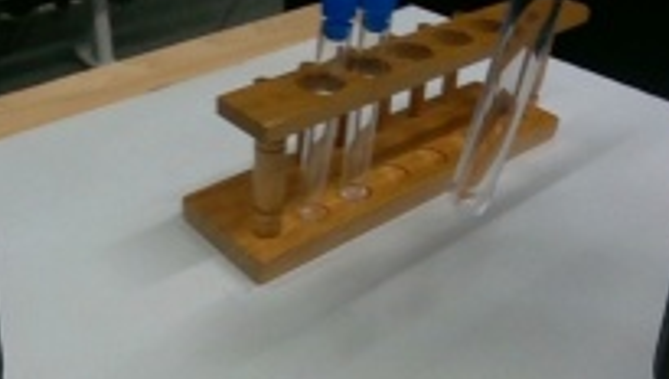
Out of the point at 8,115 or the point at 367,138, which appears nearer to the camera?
the point at 367,138

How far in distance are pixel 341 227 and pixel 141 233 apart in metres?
0.10

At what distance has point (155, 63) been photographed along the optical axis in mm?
580

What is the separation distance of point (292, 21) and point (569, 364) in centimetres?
45.4

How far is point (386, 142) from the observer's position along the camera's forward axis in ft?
1.39

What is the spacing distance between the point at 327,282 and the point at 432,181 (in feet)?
0.31

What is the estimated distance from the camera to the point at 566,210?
1.336ft

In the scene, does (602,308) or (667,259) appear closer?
(602,308)

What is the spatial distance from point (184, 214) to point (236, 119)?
0.09 m

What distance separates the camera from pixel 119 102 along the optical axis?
1.567 feet

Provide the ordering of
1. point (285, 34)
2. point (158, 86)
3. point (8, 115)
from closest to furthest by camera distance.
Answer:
point (8, 115)
point (158, 86)
point (285, 34)

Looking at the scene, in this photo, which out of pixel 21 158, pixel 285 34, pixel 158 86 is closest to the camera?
pixel 21 158

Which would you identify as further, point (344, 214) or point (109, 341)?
point (344, 214)

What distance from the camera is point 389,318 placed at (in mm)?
325

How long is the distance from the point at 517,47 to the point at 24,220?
0.888 ft

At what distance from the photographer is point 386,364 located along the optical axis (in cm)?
30.1

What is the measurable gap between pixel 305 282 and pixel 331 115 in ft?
0.27

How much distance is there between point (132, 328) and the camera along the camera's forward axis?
1.002 feet

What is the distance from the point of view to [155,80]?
21.80 inches

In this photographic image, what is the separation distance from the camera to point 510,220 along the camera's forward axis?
0.40 m

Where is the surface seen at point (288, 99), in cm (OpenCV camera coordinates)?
(-2.1, -3.9, 30.9)

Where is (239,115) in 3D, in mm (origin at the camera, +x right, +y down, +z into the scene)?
(-41, -31, 300)

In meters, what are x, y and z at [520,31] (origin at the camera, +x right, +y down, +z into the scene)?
(0.052, -0.044, 0.208)
